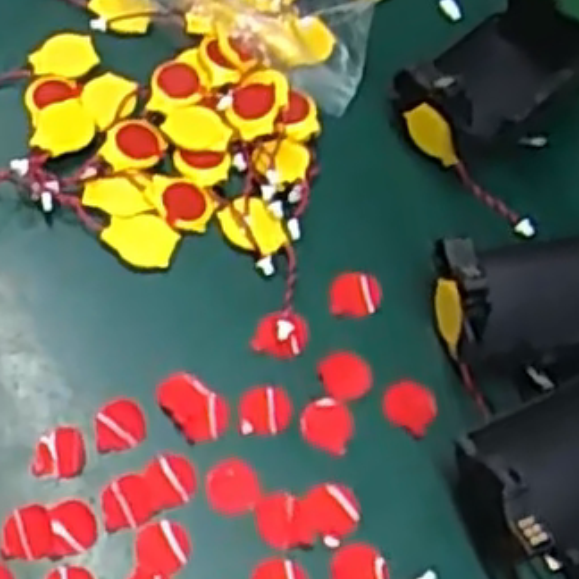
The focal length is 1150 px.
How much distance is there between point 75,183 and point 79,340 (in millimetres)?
57

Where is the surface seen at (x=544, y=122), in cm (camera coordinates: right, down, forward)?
(8.8, -5.8, 40.2)

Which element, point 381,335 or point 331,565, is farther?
point 381,335

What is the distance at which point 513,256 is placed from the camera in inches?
15.08

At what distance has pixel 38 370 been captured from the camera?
1.178ft

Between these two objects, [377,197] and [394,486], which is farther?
[377,197]

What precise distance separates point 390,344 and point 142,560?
10.6 centimetres

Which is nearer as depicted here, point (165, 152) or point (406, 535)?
point (406, 535)

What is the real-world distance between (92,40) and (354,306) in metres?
0.14

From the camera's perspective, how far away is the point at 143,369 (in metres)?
0.36

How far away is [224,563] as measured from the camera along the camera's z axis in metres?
0.34

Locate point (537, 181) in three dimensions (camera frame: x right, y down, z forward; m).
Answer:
(0.086, -0.038, 0.405)

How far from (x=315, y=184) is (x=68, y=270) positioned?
0.09 metres

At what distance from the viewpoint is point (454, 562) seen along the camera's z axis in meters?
0.34

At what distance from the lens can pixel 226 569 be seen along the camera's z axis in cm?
33.5

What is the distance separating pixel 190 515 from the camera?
0.34 m

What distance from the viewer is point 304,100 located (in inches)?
16.35

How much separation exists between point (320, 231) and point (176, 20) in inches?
4.06

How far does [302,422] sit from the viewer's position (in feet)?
1.17

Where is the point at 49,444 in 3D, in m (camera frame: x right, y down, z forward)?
(-0.073, 0.047, 0.347)

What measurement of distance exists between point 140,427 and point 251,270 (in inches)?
2.62
